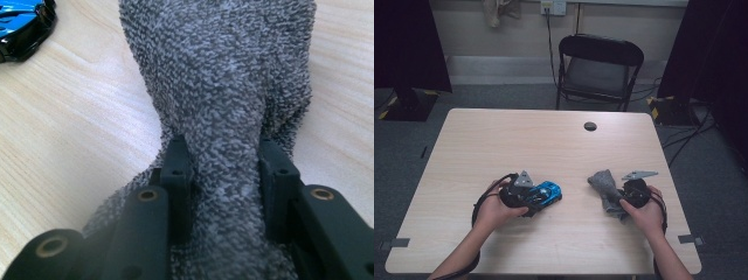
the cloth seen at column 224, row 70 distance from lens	8 centimetres.
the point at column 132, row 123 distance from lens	14 centimetres.
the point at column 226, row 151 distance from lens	8 centimetres.
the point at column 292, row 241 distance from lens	7 centimetres.
